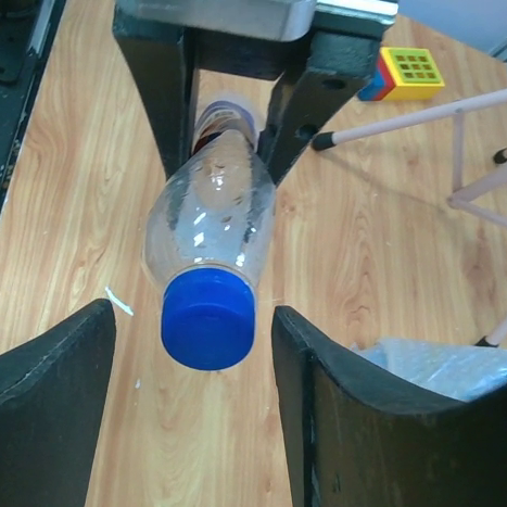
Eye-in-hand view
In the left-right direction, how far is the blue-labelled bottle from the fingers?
right: 0.2 inches
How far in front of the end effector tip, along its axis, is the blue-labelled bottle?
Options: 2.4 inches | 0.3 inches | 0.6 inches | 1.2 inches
1.2 inches
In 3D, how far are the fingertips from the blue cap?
0.6 inches
